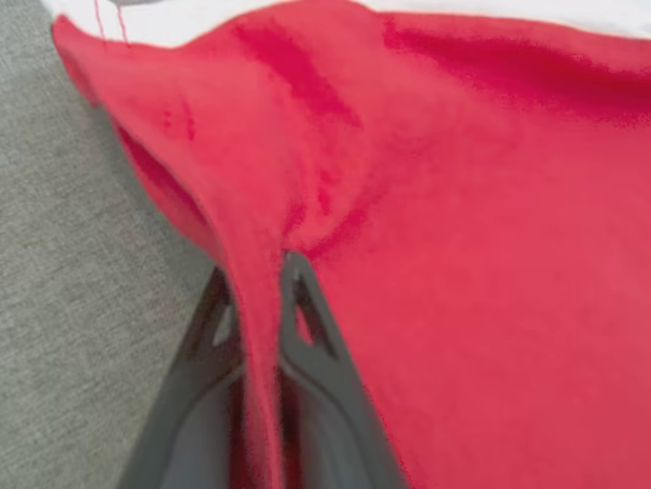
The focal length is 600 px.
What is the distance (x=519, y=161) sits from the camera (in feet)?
0.556

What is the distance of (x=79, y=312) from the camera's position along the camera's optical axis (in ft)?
0.456

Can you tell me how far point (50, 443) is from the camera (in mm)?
125

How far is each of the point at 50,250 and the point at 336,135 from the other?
0.078 m

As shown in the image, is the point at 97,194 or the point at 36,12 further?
the point at 36,12

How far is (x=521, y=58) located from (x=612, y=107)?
33 mm

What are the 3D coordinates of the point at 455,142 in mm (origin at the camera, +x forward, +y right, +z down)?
(163, 34, -27)

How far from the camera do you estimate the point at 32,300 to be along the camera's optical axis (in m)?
0.137

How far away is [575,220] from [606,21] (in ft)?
0.207

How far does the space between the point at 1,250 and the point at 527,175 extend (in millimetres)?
141

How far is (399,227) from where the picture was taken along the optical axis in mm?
150

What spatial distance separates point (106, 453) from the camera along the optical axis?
12.7cm

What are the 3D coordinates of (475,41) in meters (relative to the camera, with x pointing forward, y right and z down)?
(0.166, 0.040, -0.055)

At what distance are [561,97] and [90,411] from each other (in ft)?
0.503

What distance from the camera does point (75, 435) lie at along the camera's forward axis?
0.127 m

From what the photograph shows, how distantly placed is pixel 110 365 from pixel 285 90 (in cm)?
8.0

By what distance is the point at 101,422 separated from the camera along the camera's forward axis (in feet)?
0.425

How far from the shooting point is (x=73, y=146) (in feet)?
0.523

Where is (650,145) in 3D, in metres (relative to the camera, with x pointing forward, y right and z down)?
(0.183, 0.093, -0.029)
